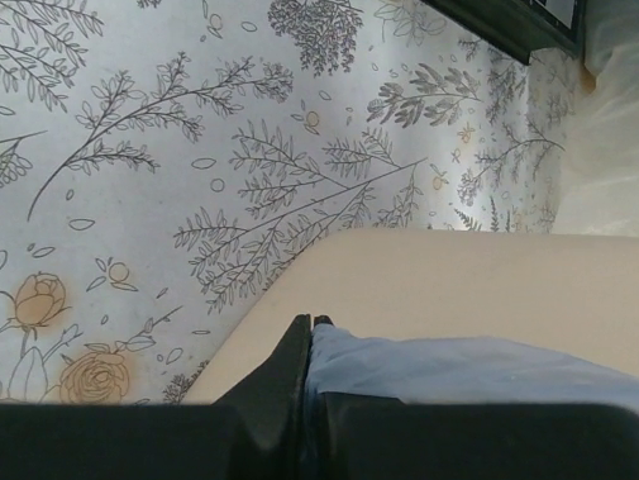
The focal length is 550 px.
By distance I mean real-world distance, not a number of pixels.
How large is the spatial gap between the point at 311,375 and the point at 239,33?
0.179m

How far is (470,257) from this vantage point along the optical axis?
0.209 m

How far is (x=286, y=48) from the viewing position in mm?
251

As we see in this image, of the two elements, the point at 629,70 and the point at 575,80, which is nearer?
the point at 629,70

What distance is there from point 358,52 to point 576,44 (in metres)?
0.174

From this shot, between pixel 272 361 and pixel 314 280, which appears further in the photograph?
pixel 314 280

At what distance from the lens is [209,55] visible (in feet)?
0.740

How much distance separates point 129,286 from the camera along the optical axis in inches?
8.38

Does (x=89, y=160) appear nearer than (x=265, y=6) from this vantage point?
Yes

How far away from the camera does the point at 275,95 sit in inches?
9.84

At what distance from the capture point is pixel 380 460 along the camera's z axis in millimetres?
32

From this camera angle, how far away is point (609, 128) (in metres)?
0.393

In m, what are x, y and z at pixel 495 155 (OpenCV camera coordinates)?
(0.122, -0.059, 0.379)

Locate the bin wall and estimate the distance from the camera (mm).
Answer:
(618, 290), 164 mm

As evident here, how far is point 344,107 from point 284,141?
4.3 cm

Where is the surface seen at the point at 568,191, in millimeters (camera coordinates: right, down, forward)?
(197, -38, 428)

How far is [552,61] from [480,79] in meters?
0.102

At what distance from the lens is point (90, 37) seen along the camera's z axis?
0.636ft
